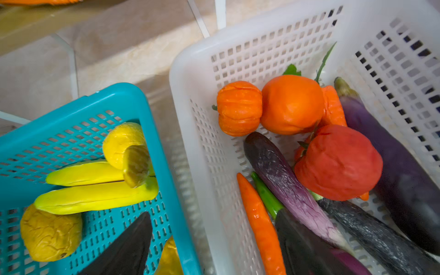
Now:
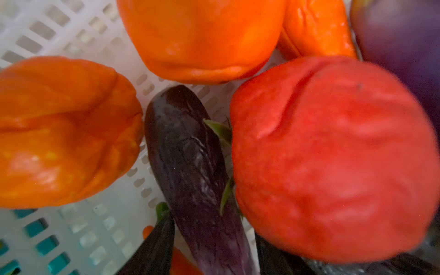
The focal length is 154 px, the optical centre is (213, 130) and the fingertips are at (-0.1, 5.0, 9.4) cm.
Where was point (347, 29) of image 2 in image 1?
[343, 119]
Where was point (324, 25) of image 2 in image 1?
[334, 116]
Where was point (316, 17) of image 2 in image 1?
[330, 112]
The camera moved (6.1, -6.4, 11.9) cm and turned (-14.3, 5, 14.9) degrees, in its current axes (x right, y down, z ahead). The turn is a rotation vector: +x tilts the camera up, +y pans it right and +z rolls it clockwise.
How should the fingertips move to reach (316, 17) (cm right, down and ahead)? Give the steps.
Match in image 1: (330, 112)
Lens distortion: small, but non-square pixels can throw off triangulation
Depth: about 7.7 cm
Right of the camera: about 5.2 cm
Down from the camera: about -5.3 cm
From the fingertips = (right, down, depth) - fingertips = (5.2, -5.3, 7.7) - (-0.1, 5.0, 9.4) = (5.3, -10.3, -1.7) cm
Between the fingers? no
